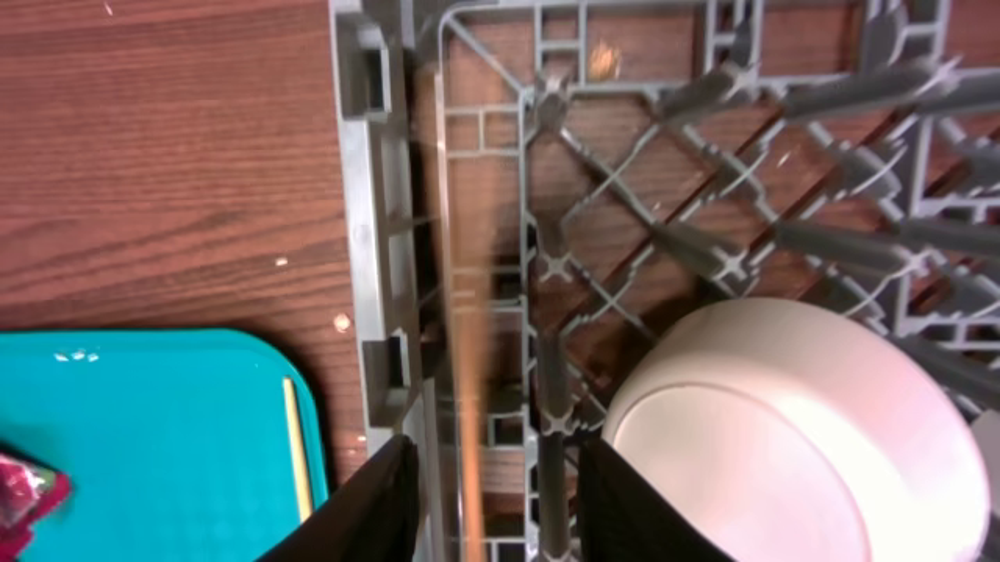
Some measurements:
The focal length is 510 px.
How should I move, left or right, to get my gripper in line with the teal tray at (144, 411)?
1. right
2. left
2.
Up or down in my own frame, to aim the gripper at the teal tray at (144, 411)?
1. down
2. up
1.
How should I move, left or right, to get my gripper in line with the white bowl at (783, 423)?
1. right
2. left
1.
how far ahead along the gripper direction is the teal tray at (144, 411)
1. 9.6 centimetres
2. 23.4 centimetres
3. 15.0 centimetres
3.
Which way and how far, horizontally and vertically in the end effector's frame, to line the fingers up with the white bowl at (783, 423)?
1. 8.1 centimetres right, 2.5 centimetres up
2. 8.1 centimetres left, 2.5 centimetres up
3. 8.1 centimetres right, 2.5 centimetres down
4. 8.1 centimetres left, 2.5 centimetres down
3.
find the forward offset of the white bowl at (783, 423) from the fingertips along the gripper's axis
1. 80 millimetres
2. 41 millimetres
2.
